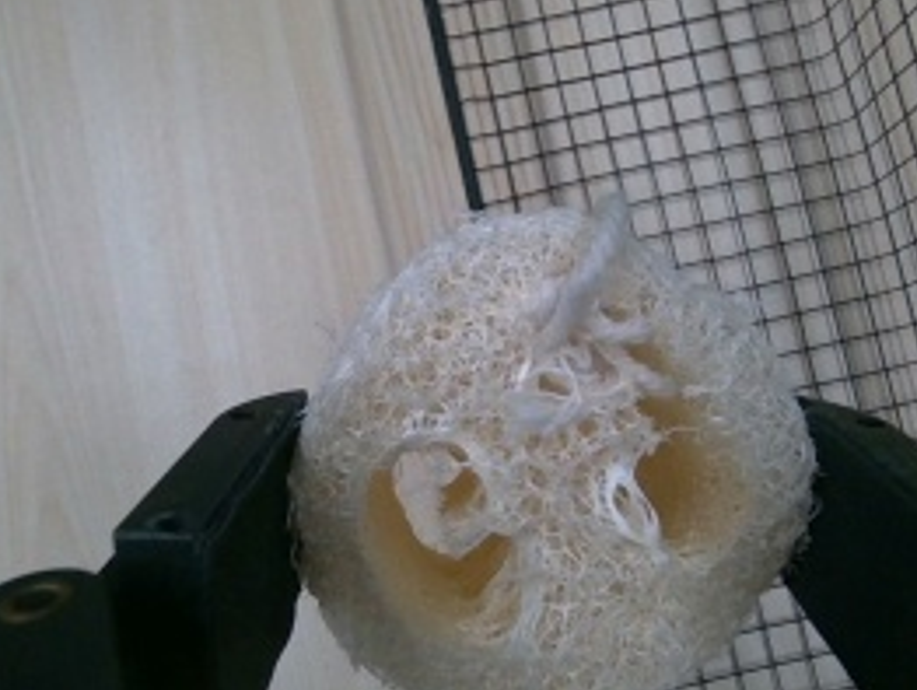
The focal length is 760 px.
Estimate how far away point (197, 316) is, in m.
0.280
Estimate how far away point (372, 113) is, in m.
0.285
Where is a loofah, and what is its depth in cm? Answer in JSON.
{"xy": [554, 464], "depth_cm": 7.3}
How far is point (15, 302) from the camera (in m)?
0.281
